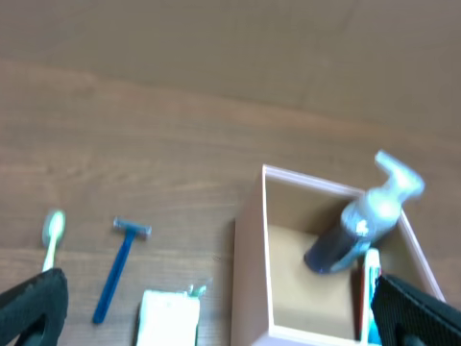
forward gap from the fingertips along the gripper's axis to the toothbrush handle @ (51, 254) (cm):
17.1
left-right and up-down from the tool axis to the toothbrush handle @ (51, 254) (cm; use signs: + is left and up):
17.0, -13.6
